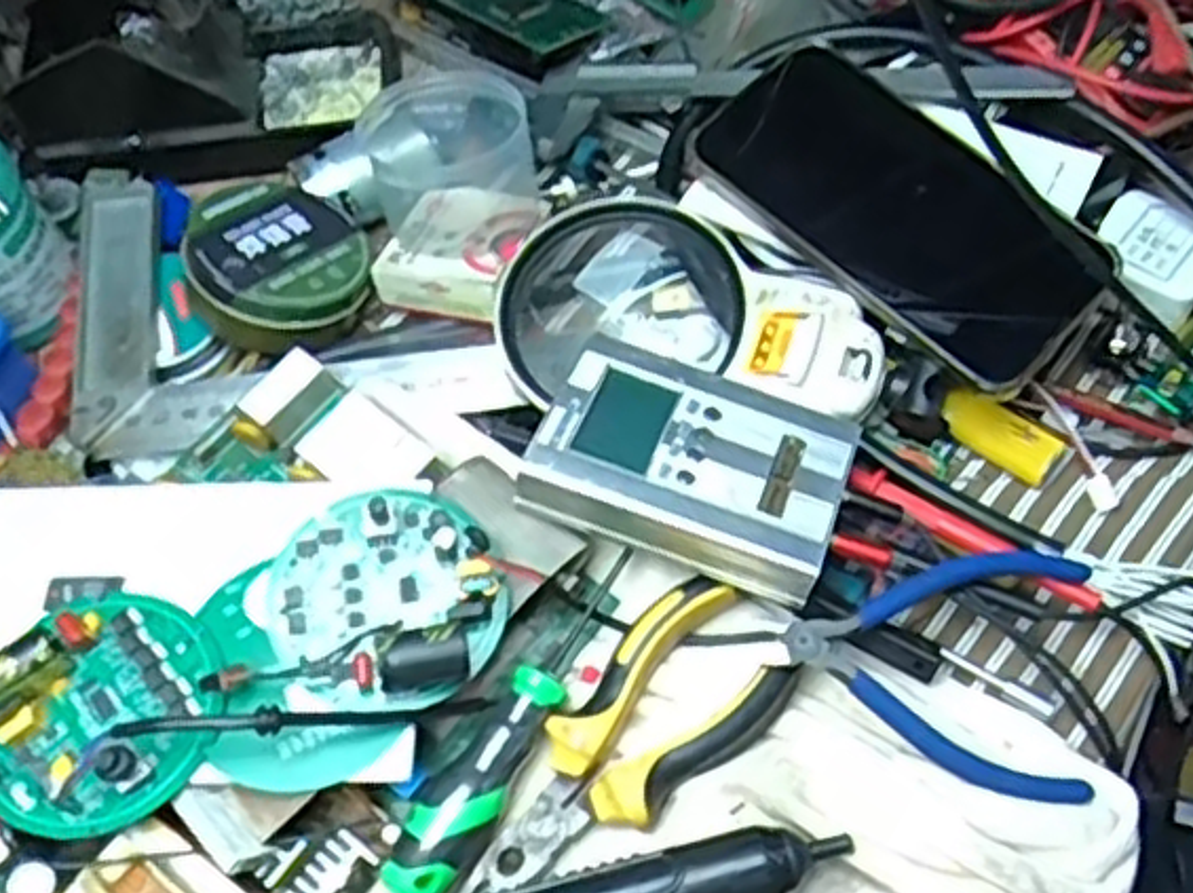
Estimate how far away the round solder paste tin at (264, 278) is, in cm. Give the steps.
Edges: (180, 256), (371, 256)
Physical size ≈ 7.6 cm
Size in pixels = 371 − 180 = 191 px
Focal length ≈ 1200 px
Depth = focal length × physical size ÷ size in pixels = 1200 × 7.6 ÷ 191 = 47.7 cm
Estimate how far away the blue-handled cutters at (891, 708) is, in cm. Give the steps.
Edges: (781, 636), (1092, 798)
Physical size ≈ 11.6 cm
Size in pixels = √((1092 − 781)² + (798 − 636)²) = 351 px
Depth = focal length × physical size ÷ size in pixels = 1200 × 11.6 ÷ 351 = 39.7 cm
